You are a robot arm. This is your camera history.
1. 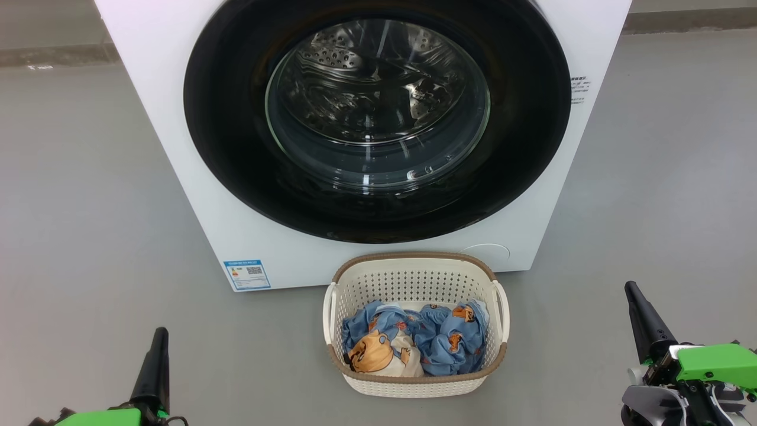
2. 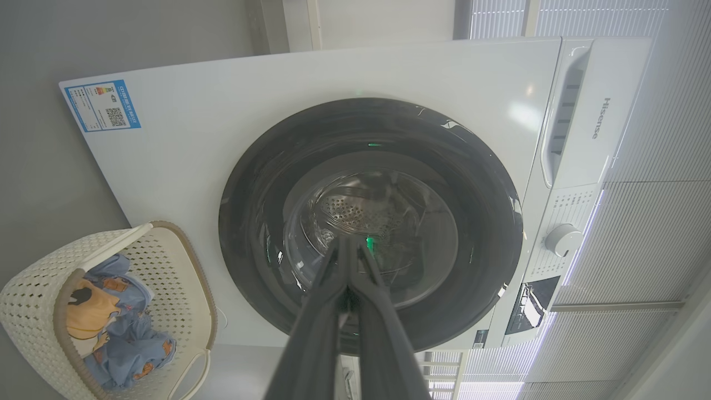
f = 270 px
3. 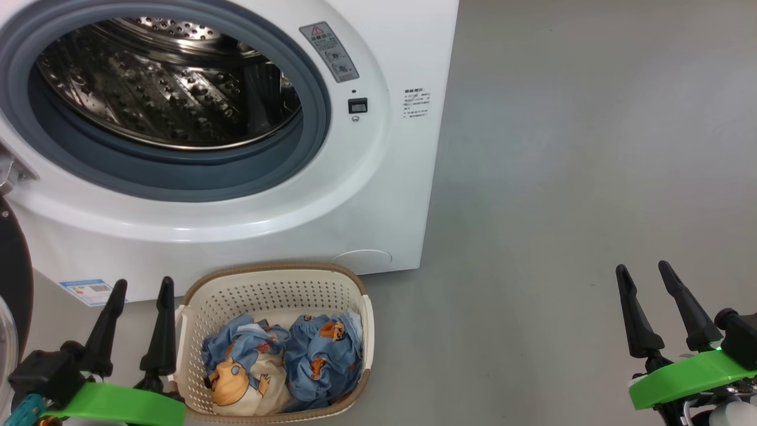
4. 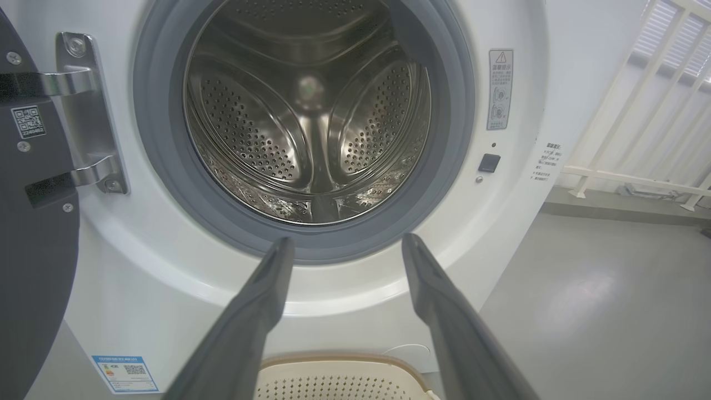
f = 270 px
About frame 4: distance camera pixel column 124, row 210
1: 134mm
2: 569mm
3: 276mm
3
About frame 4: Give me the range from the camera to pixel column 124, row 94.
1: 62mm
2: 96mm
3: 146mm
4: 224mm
4
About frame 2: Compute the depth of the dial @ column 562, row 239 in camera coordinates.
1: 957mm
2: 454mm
2
